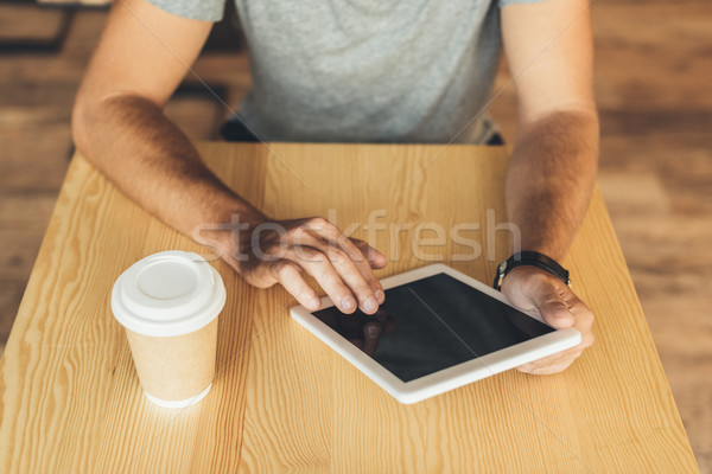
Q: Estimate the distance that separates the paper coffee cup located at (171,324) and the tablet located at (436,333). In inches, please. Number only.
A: 9.5
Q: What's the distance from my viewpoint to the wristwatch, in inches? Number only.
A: 39.6
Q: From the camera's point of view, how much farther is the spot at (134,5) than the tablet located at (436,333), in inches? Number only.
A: 9.2
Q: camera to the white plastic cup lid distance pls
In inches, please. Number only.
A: 32.0
